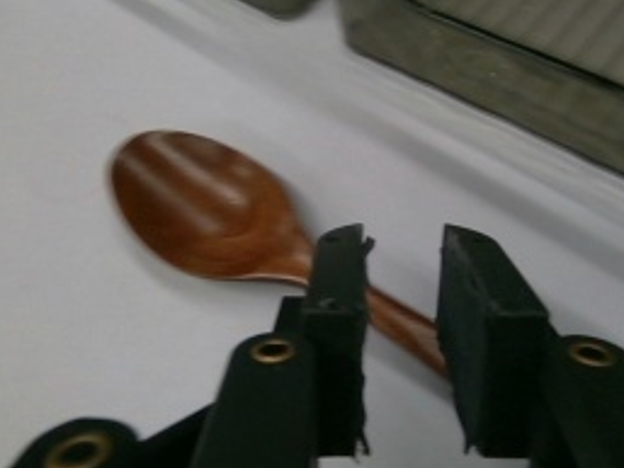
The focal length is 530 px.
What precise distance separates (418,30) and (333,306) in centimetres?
12.1

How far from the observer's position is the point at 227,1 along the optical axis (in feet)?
0.738

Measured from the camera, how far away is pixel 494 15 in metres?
0.141

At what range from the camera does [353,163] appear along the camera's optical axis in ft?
0.558

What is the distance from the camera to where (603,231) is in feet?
0.456

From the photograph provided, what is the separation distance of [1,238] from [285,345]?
0.150 meters

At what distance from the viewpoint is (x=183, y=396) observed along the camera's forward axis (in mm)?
142

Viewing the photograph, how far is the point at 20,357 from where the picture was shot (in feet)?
0.522

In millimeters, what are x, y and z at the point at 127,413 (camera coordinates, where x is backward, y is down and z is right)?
(-143, 47, -48)

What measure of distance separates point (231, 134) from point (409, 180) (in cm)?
6.5

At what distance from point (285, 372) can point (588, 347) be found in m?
0.041

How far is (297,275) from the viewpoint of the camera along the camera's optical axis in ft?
0.472

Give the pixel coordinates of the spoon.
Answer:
(202, 195)

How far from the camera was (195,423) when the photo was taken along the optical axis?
0.233ft

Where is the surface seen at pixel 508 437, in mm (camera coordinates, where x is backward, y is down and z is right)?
(-74, 29, 28)

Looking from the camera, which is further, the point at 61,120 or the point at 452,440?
the point at 61,120

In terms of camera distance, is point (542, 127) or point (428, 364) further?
point (542, 127)

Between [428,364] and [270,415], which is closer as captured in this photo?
[270,415]
